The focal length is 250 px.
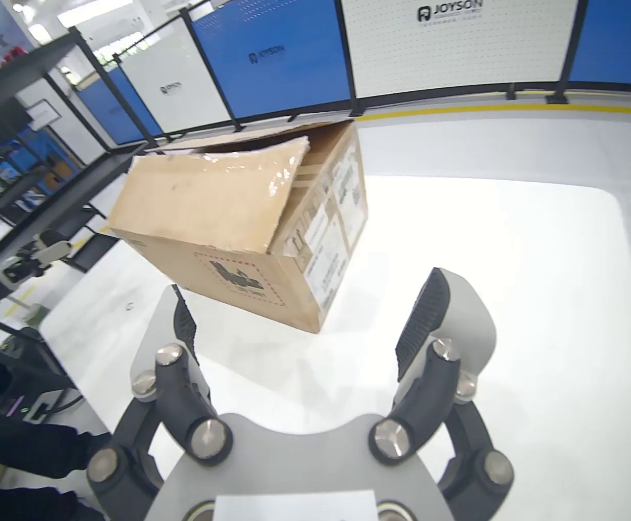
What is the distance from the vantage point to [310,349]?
0.313 metres

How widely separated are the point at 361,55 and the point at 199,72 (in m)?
1.834

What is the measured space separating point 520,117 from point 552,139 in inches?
13.28

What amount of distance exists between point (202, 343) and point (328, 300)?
19.9 centimetres

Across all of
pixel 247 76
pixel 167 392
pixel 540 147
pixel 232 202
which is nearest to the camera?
pixel 167 392

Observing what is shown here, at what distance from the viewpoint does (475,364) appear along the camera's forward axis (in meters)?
0.078

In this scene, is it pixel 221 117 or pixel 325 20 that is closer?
pixel 325 20

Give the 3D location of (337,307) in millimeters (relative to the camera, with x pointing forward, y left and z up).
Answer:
(341, -28, -70)

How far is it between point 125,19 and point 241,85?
2343mm

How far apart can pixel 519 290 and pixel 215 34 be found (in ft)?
10.402

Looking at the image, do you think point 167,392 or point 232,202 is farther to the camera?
point 232,202

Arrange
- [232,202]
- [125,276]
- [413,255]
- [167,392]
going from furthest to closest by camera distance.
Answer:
[125,276] → [413,255] → [232,202] → [167,392]

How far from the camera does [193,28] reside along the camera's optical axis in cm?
223.8

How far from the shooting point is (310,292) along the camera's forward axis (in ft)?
0.921

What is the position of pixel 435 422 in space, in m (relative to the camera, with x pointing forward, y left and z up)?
(0.062, -0.030, -0.042)

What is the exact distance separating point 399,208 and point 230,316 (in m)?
0.330

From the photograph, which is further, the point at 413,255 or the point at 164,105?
the point at 164,105

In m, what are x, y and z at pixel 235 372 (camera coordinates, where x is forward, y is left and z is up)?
(0.319, 0.106, -0.151)

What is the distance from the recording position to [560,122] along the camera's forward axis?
58.46 inches

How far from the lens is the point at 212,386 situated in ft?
1.034

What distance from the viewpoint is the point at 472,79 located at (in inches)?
70.85

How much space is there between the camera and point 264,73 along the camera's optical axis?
2.379 metres

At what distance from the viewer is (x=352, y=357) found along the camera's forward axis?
29.3 cm
